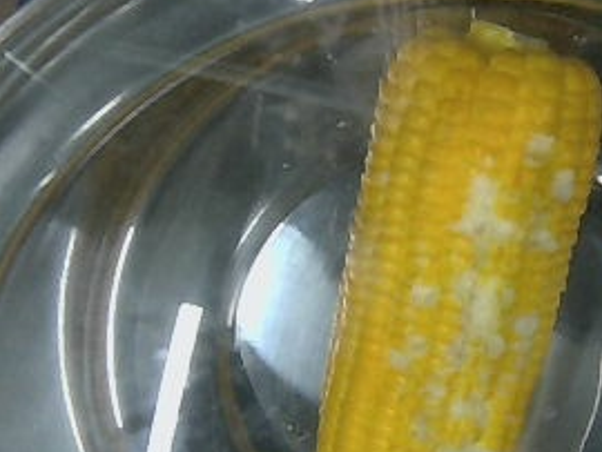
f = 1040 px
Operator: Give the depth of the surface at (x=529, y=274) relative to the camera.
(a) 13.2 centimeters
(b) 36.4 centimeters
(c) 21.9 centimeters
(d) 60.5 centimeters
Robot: c
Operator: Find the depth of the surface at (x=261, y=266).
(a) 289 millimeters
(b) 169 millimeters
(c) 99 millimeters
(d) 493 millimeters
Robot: a
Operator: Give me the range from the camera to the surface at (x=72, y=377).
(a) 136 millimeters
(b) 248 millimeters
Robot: b
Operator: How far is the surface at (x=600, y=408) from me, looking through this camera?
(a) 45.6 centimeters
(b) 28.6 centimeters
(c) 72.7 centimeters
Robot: b
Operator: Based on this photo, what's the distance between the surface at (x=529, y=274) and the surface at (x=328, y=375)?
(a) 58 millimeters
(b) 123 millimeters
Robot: a
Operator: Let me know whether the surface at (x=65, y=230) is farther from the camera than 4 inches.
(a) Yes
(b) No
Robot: a
